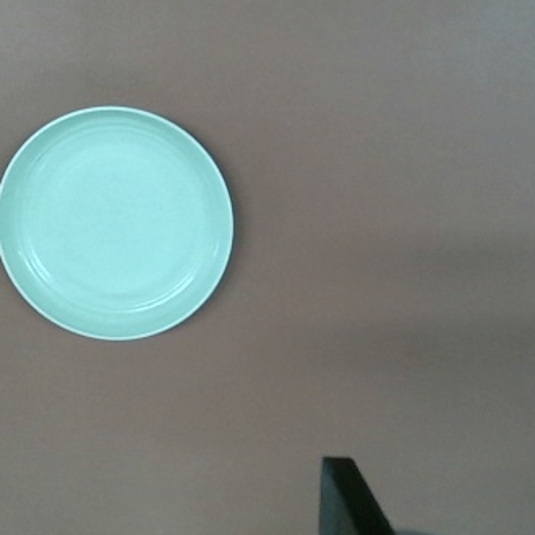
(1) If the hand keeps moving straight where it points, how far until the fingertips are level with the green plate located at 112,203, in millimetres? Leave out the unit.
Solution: 383
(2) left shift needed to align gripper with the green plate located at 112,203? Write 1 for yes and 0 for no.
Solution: 1
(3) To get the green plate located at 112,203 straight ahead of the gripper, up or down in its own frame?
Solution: up
